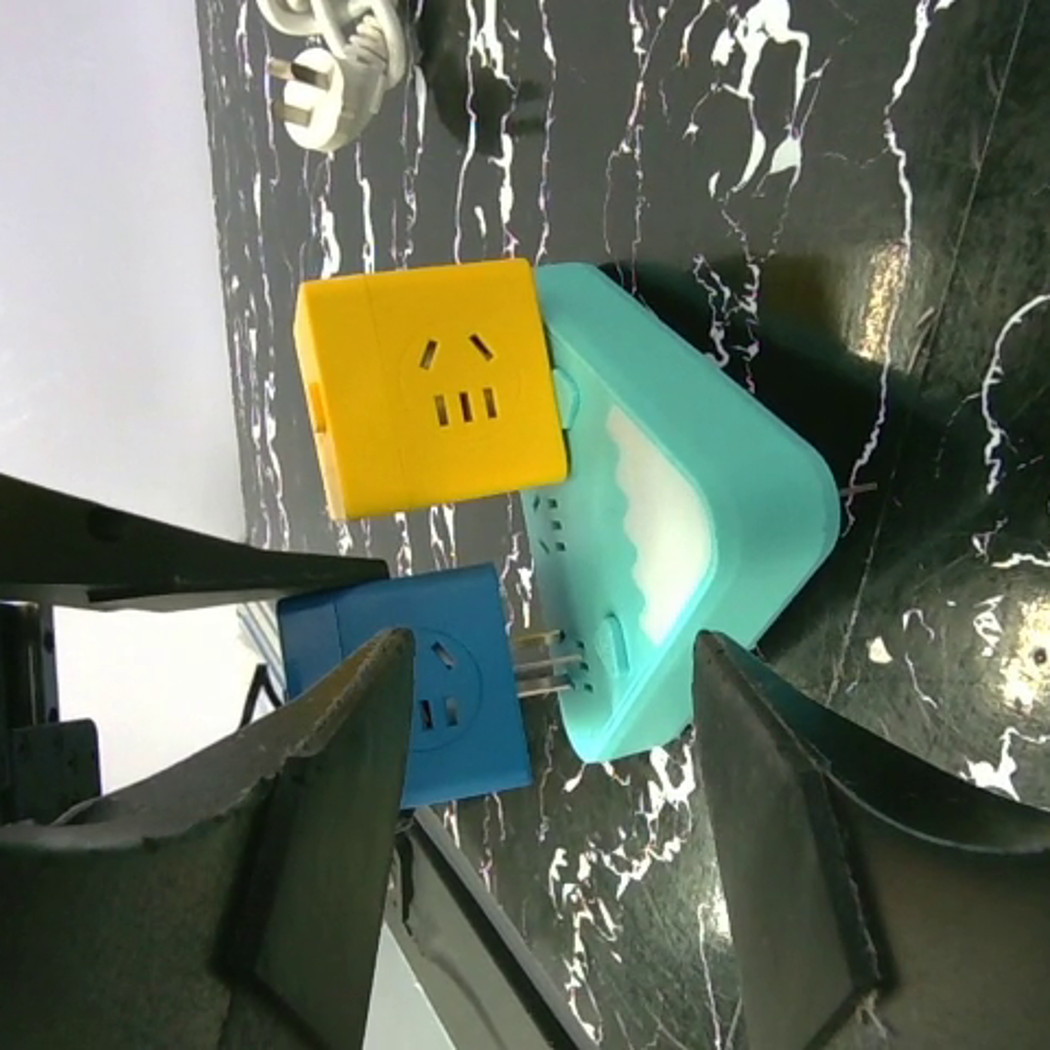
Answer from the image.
Splitting the image down the middle and listing items per half, on which half's list, right or left, does the teal power strip appear? right
Numbering the items starting from the image's right edge, which gets number 1, the teal power strip or the yellow cube at <425, 362>? the teal power strip
Scrolling through this picture from its lower end, which of the teal power strip or the adapter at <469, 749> do you come across first? the adapter
